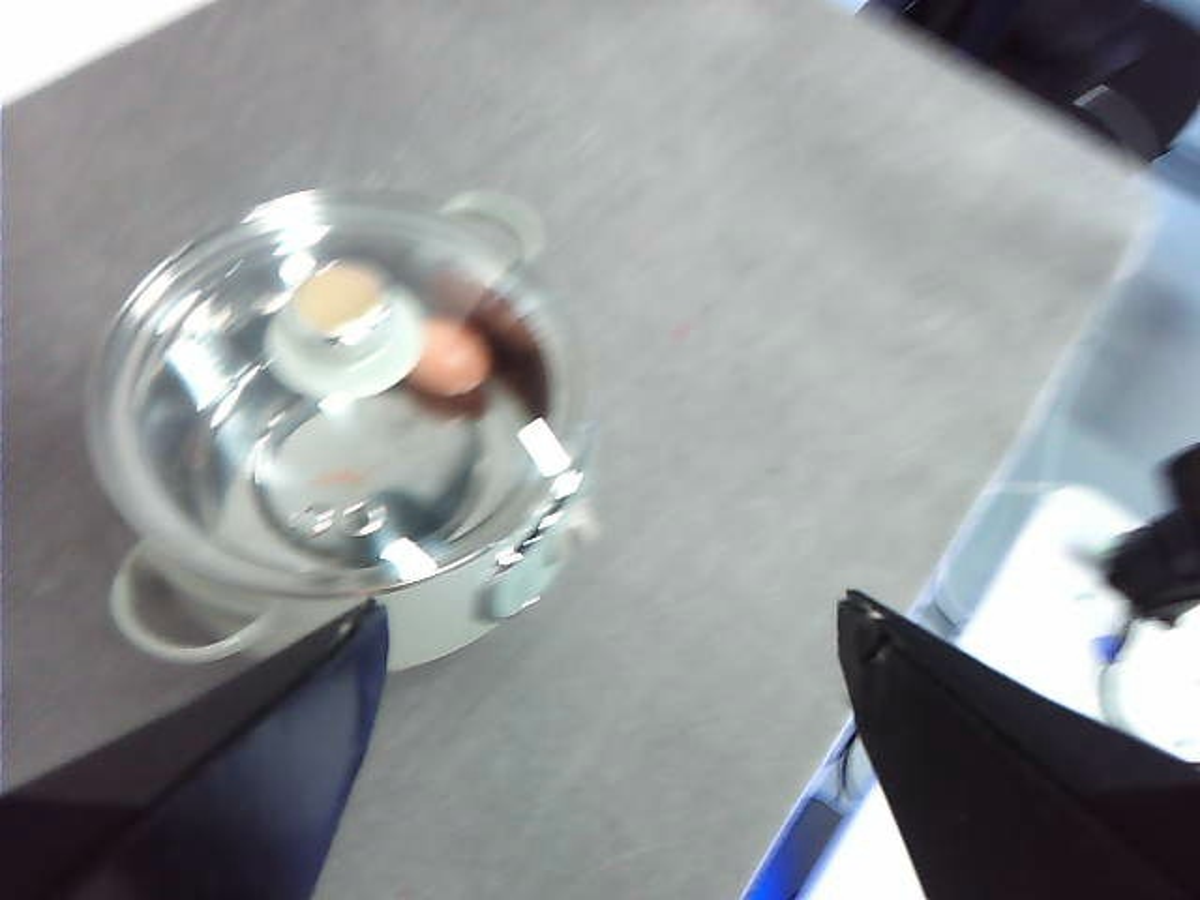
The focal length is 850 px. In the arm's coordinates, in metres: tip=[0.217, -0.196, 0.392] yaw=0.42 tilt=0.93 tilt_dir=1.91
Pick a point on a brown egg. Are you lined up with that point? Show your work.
Brown egg: at (456, 355)
Going straight down, the gripper lands at: (543, 892)
Offset right in the picture: about -0.068 m
Offset up in the picture: about 0.282 m
Picture right, in the arm's axes = (cos(yaw), sin(yaw)) = (cos(0.42), sin(0.42)) = (0.913, 0.408)
Picture up, in the arm's axes = (-sin(yaw), cos(yaw)) = (-0.408, 0.913)
Move = offset right * picture right + offset up * picture up = -0.068 * (0.913, 0.408) + 0.282 * (-0.408, 0.913) = (-0.177, 0.230) m
New position = tip + move = (0.217, -0.196) + (-0.177, 0.230) = (0.040, 0.034) m
Length of the move = sqrt((-0.177)^2 + 0.230^2) = 0.290 m
Lined up (within 0.02 m)? 0.290 >= 0.02, so no
